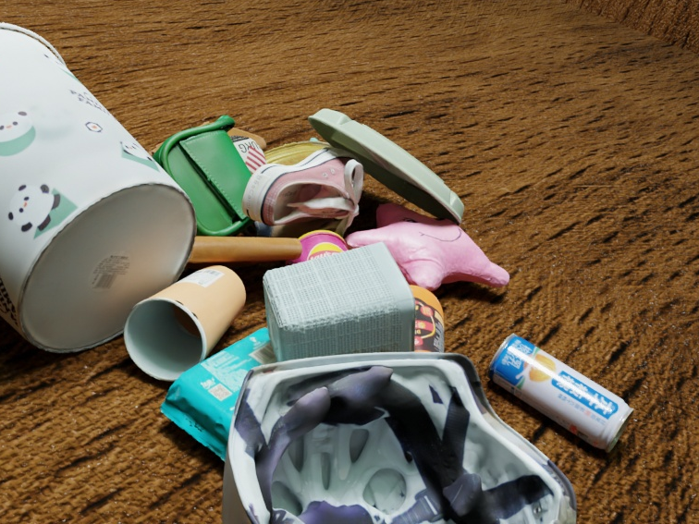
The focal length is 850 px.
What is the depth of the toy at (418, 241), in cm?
100.1
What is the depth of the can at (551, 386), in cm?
83.5
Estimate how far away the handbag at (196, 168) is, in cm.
95.3
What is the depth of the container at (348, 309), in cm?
72.4
